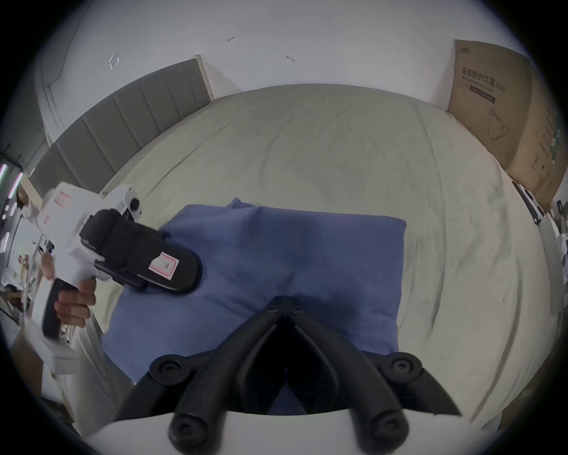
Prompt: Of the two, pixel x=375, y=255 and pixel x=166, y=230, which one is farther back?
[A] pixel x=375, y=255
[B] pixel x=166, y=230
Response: B

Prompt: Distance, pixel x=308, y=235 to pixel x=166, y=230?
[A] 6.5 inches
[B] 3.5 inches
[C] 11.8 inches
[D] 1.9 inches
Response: A

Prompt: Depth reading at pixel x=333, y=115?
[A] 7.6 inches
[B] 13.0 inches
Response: B

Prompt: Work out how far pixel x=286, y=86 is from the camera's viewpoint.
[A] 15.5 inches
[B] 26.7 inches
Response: B

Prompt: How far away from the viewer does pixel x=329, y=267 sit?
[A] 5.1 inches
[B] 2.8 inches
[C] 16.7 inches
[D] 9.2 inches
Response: A

